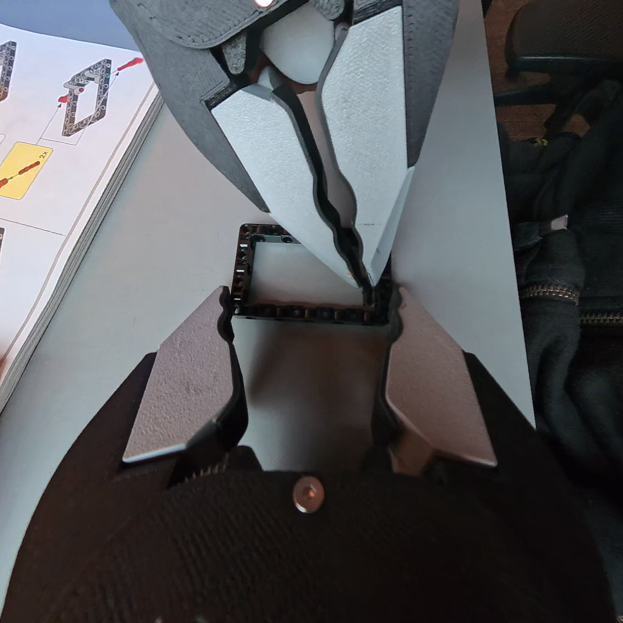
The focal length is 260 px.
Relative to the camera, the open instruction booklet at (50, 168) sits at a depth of 17 centimetres.
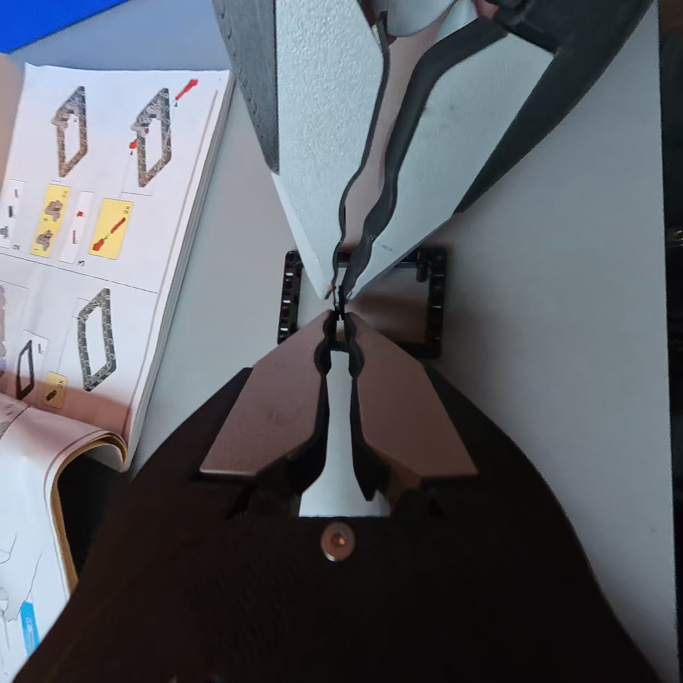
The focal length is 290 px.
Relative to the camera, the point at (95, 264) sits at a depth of 21 centimetres.
